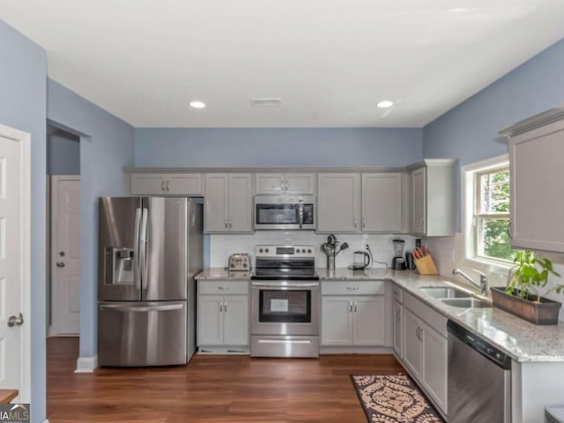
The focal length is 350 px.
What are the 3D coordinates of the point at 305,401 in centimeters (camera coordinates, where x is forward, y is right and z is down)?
(305, 20, 163)

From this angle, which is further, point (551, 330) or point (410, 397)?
point (410, 397)

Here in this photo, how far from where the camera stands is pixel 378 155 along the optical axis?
4.60m

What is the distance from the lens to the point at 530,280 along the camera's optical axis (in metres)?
2.34

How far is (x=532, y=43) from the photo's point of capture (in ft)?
7.49

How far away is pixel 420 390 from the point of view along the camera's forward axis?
3186 mm

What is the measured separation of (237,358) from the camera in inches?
156

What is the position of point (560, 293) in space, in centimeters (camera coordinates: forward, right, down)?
(227, 181, 54)

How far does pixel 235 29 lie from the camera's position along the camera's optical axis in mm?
2164

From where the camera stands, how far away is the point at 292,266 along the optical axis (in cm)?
442

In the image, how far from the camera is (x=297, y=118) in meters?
4.10

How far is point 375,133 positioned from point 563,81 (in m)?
2.46

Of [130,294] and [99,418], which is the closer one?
[99,418]

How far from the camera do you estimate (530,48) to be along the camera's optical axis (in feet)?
7.72

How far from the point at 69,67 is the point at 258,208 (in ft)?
7.61

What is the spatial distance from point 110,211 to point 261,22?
8.37 feet

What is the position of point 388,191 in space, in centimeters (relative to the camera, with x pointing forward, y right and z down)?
(435, 132, -25)

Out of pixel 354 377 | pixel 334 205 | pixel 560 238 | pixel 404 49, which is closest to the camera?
pixel 560 238

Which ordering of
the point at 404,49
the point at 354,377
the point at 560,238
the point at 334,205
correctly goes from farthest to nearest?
the point at 334,205 > the point at 354,377 > the point at 404,49 > the point at 560,238

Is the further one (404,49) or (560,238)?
(404,49)

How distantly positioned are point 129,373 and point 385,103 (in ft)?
12.4

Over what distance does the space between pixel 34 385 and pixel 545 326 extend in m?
3.38

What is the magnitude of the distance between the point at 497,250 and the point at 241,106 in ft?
9.18
